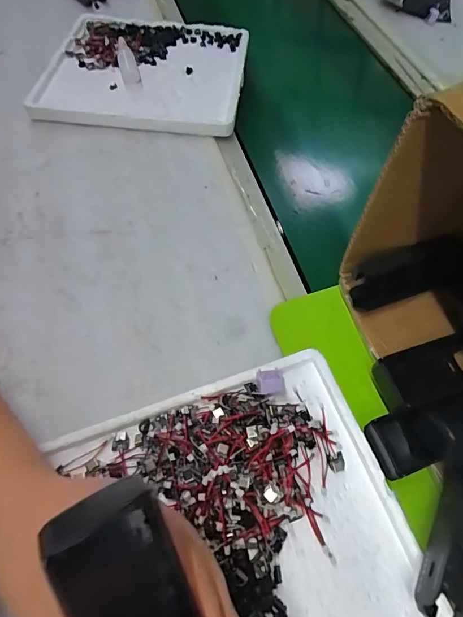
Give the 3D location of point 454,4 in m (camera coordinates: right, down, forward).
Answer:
(0.410, -0.559, 0.722)

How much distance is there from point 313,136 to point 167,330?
4.346 feet

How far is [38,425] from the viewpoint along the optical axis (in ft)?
1.160

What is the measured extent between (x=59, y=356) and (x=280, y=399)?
20.4 cm

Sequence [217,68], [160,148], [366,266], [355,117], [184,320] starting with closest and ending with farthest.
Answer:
[366,266], [184,320], [160,148], [217,68], [355,117]

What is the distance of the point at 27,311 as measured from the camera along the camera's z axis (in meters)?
0.406

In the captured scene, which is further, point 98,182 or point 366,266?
point 98,182

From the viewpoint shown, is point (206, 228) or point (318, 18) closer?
point (206, 228)

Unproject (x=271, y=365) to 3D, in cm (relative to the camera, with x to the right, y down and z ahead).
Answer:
(3.4, 4.8, 35.2)

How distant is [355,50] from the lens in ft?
3.590

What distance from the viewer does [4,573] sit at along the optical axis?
20.1 cm

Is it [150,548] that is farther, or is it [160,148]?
[160,148]

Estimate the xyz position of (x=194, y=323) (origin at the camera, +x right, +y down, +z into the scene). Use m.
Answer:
(-0.036, 0.014, 0.404)

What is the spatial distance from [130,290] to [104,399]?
117mm

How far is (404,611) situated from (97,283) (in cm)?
36.7

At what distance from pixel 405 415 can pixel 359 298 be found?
0.114 m

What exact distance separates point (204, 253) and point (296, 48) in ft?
3.124

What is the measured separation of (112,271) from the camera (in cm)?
43.8

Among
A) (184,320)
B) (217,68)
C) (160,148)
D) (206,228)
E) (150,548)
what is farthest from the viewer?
(217,68)

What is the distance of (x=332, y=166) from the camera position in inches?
63.13

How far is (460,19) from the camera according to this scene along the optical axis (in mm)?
728

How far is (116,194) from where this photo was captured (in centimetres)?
48.2

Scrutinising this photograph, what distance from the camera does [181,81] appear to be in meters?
0.583
